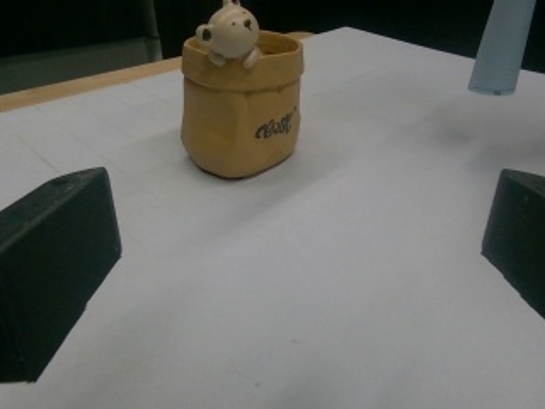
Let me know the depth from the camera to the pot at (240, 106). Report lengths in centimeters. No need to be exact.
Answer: 22
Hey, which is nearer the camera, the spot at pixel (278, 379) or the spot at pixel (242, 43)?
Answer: spot at pixel (278, 379)
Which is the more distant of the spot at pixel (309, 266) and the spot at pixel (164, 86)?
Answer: spot at pixel (164, 86)
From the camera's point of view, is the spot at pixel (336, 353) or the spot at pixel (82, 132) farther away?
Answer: spot at pixel (82, 132)
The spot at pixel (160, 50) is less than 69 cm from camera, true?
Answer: nope
